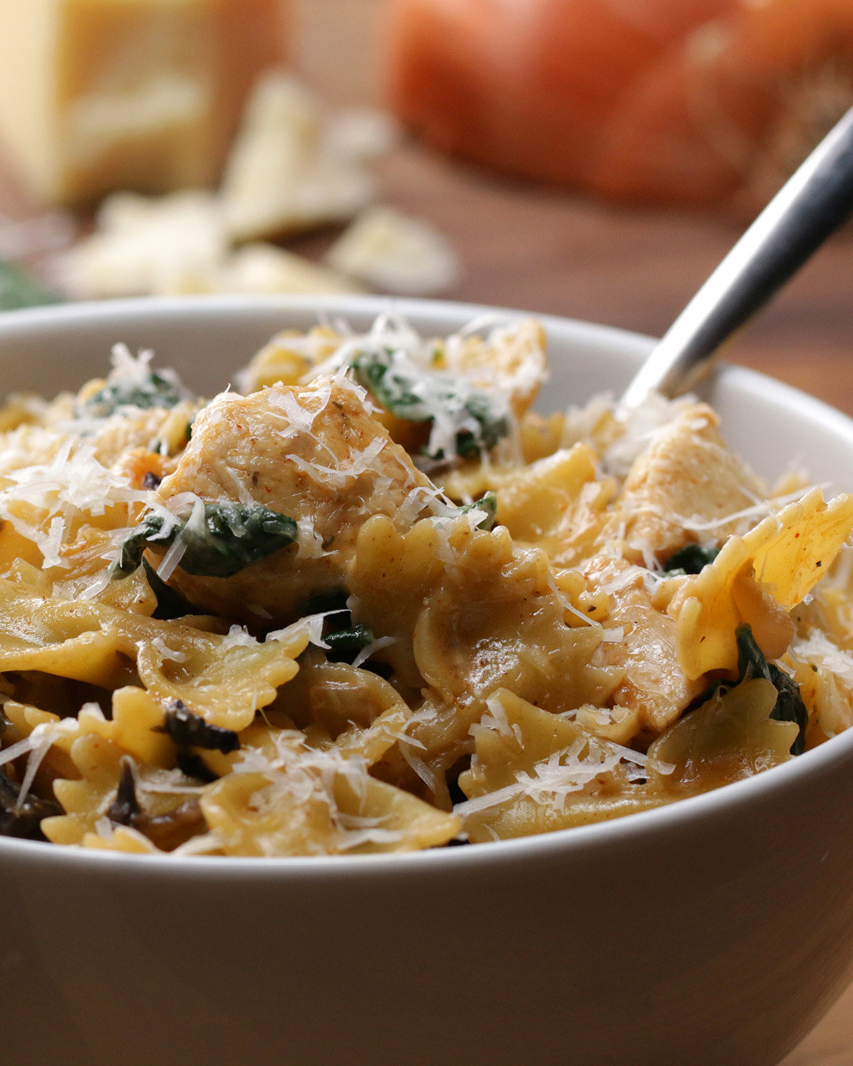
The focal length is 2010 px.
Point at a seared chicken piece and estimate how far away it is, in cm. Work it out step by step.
Pixel: (295, 483)
Edges: (180, 591), (374, 419)
Size in pixels = sqrt((374 - 180)**2 + (591 - 419)**2) = 259 px
True size ~ 3.4 cm
Distance = focal length * true size / size in pixels = 2010 * 3.4 / 259 = 26.4 cm
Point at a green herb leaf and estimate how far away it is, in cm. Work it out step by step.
Pixel: (211, 539)
Edges: (122, 550), (296, 529)
Size in pixels = sqrt((296 - 122)**2 + (550 - 529)**2) = 175 px
True size ~ 2.2 cm
Distance = focal length * true size / size in pixels = 2010 * 2.2 / 175 = 25.3 cm
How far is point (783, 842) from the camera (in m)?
0.233
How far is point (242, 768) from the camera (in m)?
0.238
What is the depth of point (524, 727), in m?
0.254
